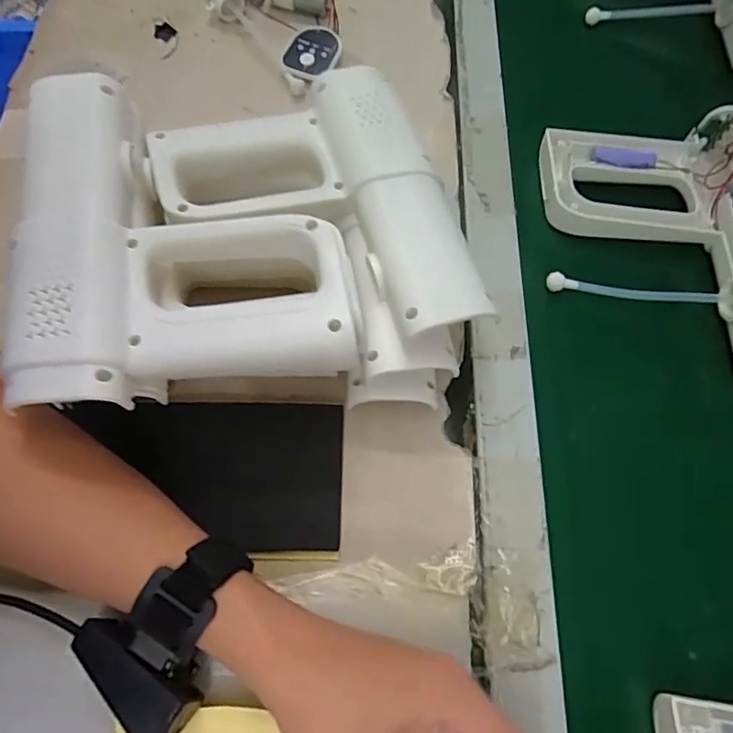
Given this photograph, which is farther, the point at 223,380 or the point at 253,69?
the point at 253,69

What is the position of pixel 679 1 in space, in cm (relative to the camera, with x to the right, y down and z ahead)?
(30.0, -35.1, 49.6)

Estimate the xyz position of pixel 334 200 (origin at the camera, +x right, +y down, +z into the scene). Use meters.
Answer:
(-0.021, -0.110, 0.343)

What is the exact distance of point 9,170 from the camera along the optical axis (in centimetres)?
42.9

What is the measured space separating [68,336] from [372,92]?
0.24 m

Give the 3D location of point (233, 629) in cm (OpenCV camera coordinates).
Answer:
(-6.3, 12.3, 25.9)

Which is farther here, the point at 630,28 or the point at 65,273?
the point at 630,28

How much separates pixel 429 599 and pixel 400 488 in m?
0.07

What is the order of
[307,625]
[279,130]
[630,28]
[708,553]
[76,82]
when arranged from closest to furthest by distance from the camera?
[307,625] → [76,82] → [279,130] → [708,553] → [630,28]

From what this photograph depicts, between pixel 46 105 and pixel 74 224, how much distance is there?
3.40 inches

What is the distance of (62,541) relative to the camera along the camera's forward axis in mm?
278

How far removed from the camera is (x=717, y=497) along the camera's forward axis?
0.45 m

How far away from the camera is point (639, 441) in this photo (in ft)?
1.52

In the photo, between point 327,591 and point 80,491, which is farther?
point 327,591

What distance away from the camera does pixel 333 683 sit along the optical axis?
0.815 feet

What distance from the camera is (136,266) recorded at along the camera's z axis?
288mm

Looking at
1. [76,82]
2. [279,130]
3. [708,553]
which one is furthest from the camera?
[708,553]

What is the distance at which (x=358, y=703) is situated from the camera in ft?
0.80

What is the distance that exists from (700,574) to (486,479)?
23.6 cm

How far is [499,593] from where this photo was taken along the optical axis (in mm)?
331

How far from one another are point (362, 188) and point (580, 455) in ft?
1.02

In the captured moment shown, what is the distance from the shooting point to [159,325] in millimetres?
279

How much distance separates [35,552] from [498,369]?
0.987 ft
